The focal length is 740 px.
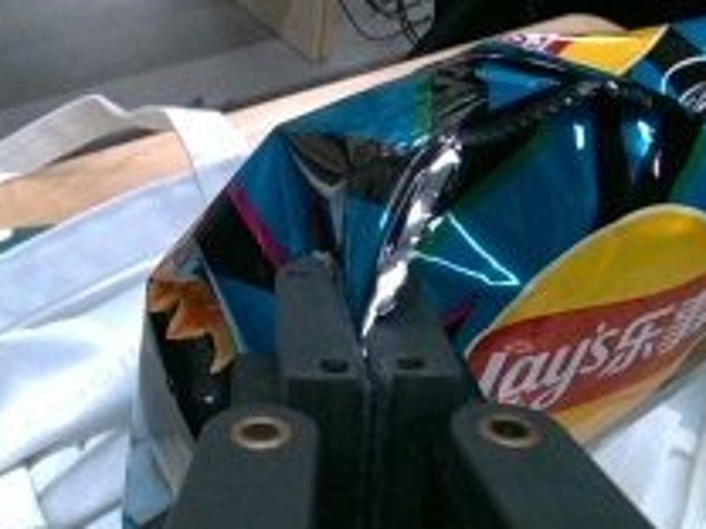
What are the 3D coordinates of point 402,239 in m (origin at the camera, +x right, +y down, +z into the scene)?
(0.007, -0.004, 0.108)

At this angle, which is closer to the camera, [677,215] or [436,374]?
[436,374]

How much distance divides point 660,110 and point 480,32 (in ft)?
4.76

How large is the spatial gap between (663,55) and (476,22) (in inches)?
55.91

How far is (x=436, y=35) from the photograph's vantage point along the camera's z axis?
1.49 metres

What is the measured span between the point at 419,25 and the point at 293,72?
1.210 feet

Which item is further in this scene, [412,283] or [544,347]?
[544,347]

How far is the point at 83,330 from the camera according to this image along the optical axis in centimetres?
27.2

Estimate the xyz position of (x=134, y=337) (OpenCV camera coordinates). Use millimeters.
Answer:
(-84, 28, 273)

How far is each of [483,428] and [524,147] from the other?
0.05 meters

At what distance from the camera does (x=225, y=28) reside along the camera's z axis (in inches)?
70.85

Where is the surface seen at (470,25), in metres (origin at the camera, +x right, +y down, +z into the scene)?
(0.223, -0.467, 1.478)

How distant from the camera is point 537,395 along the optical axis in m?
0.14

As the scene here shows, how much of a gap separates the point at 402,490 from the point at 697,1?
1440 millimetres

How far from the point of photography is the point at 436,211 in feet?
0.36

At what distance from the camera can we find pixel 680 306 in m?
0.14

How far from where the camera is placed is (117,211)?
0.28m

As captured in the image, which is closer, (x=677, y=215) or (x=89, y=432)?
(x=677, y=215)

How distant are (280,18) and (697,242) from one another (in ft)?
5.83

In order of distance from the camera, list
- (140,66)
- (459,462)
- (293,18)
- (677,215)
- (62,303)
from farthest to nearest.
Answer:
1. (293,18)
2. (140,66)
3. (62,303)
4. (677,215)
5. (459,462)

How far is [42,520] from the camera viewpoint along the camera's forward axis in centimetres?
23.9

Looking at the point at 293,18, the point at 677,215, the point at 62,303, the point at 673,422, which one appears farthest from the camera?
the point at 293,18

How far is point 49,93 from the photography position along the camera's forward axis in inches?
59.58
